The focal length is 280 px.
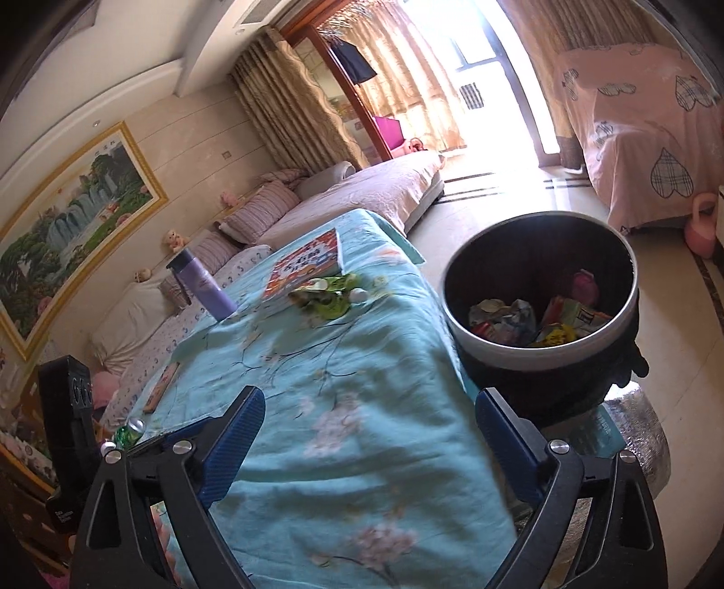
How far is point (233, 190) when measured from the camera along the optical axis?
242.6cm

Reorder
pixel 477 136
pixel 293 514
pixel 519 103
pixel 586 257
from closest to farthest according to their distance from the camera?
pixel 293 514
pixel 586 257
pixel 519 103
pixel 477 136

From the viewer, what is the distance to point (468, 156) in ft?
8.48

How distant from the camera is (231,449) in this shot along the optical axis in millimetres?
78

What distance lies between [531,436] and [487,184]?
213.1 centimetres

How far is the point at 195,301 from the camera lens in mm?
1690

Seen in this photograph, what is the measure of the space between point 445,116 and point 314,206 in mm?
2309

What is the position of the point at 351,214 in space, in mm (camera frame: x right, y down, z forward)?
(-43, -260, 717)

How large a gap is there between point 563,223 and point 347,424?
312 millimetres

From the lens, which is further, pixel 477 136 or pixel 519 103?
pixel 477 136

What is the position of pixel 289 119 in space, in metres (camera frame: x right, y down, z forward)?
(-0.769, -1.872, 2.184)

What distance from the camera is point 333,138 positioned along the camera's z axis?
2.19 meters

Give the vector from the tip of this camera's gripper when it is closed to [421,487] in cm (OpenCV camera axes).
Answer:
(3.2, 7.4, 1.9)

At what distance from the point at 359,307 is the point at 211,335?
39.8cm

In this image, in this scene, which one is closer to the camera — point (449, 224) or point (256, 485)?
point (256, 485)

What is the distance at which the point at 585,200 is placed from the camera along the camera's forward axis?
1.08 m

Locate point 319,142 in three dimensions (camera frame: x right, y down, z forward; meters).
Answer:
(-0.462, -1.606, 2.273)

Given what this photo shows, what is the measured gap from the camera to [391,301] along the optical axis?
0.32 metres

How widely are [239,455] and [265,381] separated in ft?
0.90

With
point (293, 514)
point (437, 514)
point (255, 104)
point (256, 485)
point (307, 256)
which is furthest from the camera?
point (255, 104)

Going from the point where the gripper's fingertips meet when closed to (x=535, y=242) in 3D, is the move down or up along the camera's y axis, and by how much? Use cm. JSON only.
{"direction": "up", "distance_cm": 12.0}

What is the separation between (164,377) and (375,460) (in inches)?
25.07

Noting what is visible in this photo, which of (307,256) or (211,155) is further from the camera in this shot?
(211,155)

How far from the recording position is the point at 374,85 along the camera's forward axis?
2.78 metres

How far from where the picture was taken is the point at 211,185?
7.358 ft

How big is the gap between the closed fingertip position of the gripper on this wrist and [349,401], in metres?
0.13

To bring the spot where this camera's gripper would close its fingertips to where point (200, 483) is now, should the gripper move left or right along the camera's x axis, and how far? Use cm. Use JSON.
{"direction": "left", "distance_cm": 5.0}
